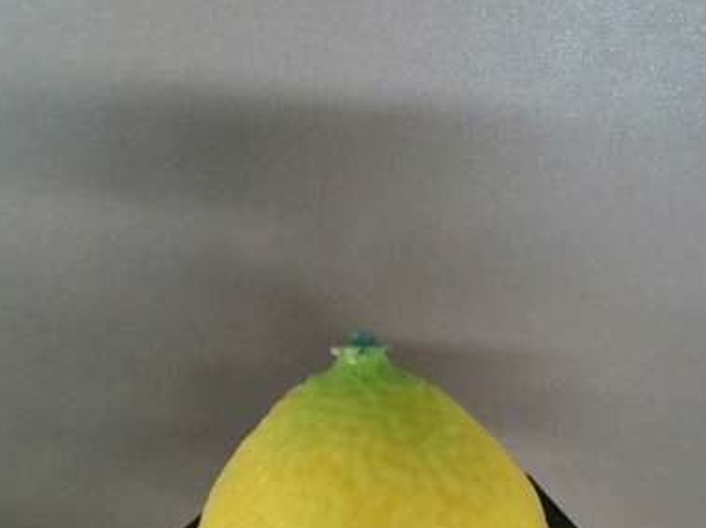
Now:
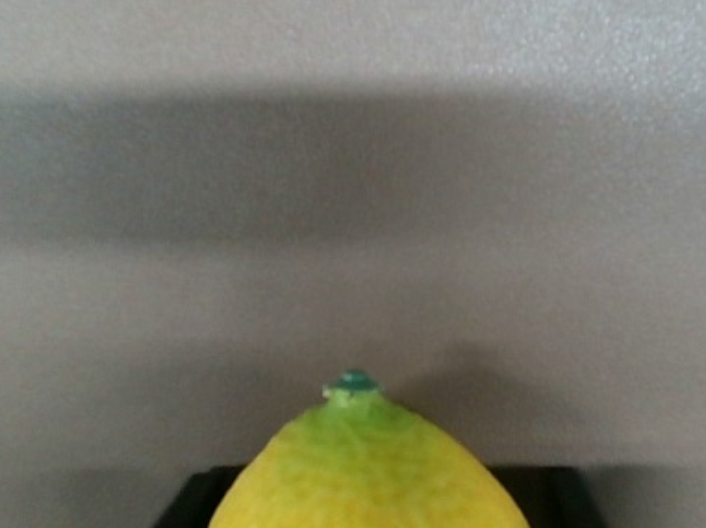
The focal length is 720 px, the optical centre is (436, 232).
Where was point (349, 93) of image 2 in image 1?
[441, 95]
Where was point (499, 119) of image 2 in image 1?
[529, 120]
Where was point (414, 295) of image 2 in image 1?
[466, 221]
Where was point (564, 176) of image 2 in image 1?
[563, 158]
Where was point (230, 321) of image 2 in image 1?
[351, 226]
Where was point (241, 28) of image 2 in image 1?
[382, 50]
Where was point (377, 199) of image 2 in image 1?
[450, 160]
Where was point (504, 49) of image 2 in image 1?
[537, 79]
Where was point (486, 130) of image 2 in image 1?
[520, 126]
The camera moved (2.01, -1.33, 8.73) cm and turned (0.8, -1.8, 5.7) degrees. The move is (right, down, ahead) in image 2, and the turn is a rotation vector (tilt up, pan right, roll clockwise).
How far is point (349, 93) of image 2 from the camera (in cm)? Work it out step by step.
In image 1: (441, 95)
Lens distortion: small
Without the rotation = (441, 95) rotated by (-0.8, 1.8, -5.7) degrees = (450, 104)
Shift in x = 450 − 349 = 101 px
Pixels from centre = 450 − 436 = 14 px
Depth = (focal length × move right − pixels from centre × move ahead) ÷ shift = (720 × 2.01 − 14 × 8.73) ÷ 101 = (1447.2 − 122.22) ÷ 101 = 1324.98 ÷ 101 = 13.1 cm
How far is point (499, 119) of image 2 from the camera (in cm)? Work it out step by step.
In image 1: (529, 120)
Lens distortion: small
Without the rotation = (529, 120) rotated by (-0.8, 1.8, -5.7) degrees = (541, 120)
Shift in x = 541 − 499 = 42 px
Pixels from centre = 541 − 436 = 105 px
Depth = (focal length × move right − pixels from centre × move ahead) ÷ shift = (720 × 2.01 − 105 × 8.73) ÷ 42 = (1447.2 − 916.65) ÷ 42 = 530.55 ÷ 42 = 12.6 cm
